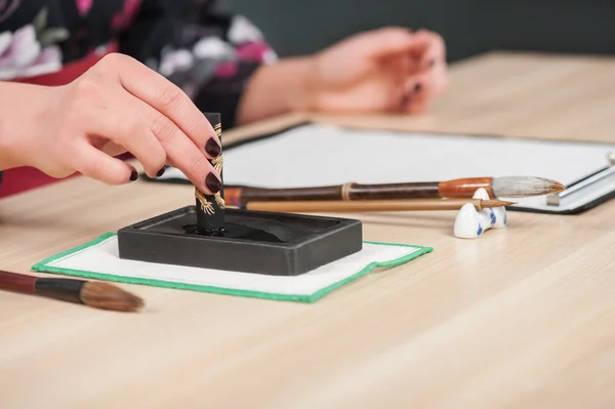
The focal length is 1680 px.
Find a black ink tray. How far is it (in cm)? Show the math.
Pixel: (243, 241)
Opposite edges: (118, 241), (362, 241)
Span in the image = 362 - 118 = 244 px
Physical span ≈ 13.0 cm
Distance = focal length × physical span / span in the image = 1680 × 13.0 / 244 = 89.5 cm
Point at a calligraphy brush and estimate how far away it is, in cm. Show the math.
Pixel: (403, 189)
Opposite edges: (224, 195), (563, 186)
Span in the image = √((563 - 224)² + (195 - 186)²) = 339 px
Physical span ≈ 19.6 cm
Distance = focal length × physical span / span in the image = 1680 × 19.6 / 339 = 97.1 cm
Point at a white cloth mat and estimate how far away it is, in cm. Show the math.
Pixel: (223, 280)
Opposite edges: (33, 268), (429, 249)
Span in the image = √((429 - 33)² + (268 - 249)²) = 396 px
Physical span ≈ 21.0 cm
Distance = focal length × physical span / span in the image = 1680 × 21.0 / 396 = 89.1 cm
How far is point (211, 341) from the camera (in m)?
0.804
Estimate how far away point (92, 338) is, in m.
0.816
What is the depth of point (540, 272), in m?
0.887
